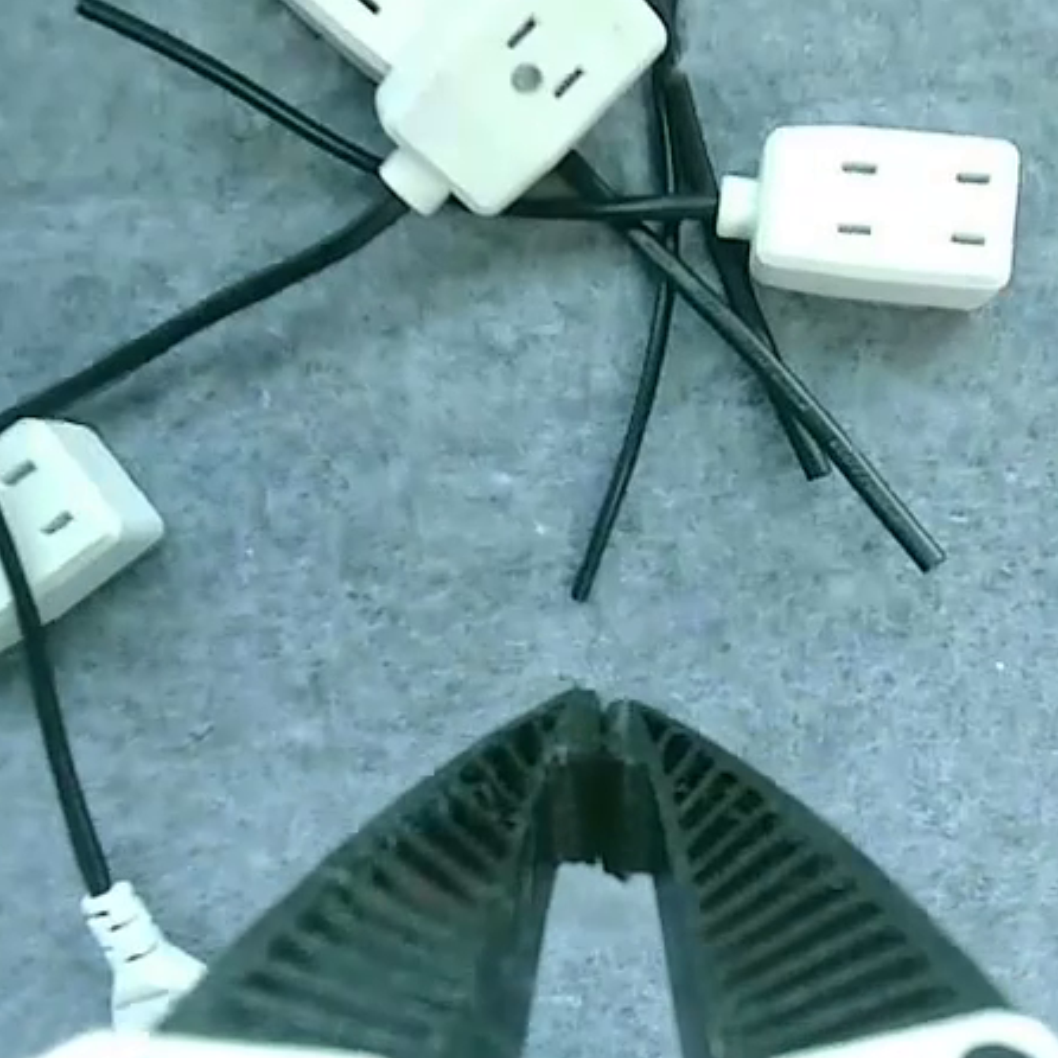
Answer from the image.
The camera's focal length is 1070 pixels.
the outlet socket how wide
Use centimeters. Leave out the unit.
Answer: 3.2
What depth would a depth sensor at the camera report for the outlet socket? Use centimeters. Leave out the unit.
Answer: 20.6
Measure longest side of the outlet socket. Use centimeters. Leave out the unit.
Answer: 5.8
